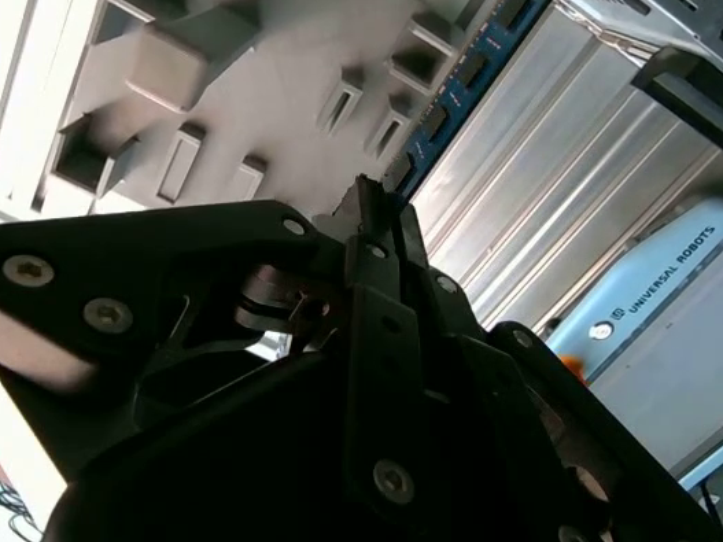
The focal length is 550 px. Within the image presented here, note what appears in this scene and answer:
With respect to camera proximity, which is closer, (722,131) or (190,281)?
(190,281)

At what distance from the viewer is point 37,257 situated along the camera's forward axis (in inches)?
3.07

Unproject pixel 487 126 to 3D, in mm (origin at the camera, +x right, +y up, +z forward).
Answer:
(86, 98, 370)

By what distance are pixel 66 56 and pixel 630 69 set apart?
367 mm

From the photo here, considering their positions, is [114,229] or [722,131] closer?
[114,229]

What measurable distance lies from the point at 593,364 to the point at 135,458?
42.3cm

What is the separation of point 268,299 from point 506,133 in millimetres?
302

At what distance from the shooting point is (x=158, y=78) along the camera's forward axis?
214 millimetres

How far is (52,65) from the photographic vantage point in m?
0.34

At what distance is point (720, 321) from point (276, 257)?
435mm

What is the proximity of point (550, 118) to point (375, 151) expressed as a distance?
0.396ft

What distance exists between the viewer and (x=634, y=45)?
0.926 feet

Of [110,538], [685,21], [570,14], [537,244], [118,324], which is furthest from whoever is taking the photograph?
[537,244]

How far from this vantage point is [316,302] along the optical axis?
0.377 feet

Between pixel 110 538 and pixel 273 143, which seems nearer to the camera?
pixel 110 538

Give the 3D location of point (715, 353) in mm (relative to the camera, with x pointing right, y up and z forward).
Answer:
(284, -66, 446)

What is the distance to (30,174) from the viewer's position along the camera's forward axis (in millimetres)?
388

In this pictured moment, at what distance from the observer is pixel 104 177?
13.38 inches

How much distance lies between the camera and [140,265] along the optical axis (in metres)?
0.09

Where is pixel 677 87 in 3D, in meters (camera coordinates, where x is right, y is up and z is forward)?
(0.128, 0.075, 0.222)

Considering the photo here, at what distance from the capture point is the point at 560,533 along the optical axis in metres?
0.07

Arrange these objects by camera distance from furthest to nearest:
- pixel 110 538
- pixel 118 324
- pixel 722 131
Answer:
pixel 722 131 → pixel 118 324 → pixel 110 538

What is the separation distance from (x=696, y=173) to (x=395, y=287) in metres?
0.36
